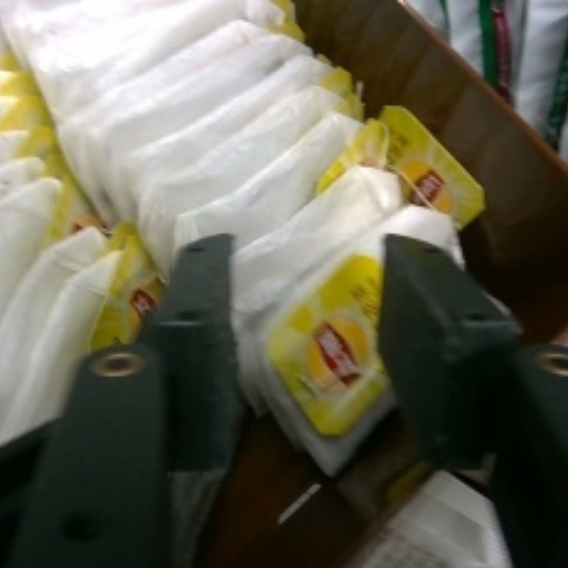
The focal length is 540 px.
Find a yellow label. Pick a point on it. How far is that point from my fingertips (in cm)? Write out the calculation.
Where the fingertips would meet: at (318, 304), depth ~ 11.2 cm
Yellow label: at (323, 352), depth ~ 10.4 cm
Ahead = object depth - fingertip depth = 10.4 - 11.2 = -0.8 cm
Right of the fingertips ~ 0.0 cm
Down from the fingertips ~ 0.9 cm
Distance = sqrt(ahead**2 + right**2 + down**2) = sqrt((-0.8)**2 + 0.0**2 + 0.9**2) = 1.2 cm
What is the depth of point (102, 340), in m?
0.099
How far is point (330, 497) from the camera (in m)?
0.100
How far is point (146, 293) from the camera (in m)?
0.104
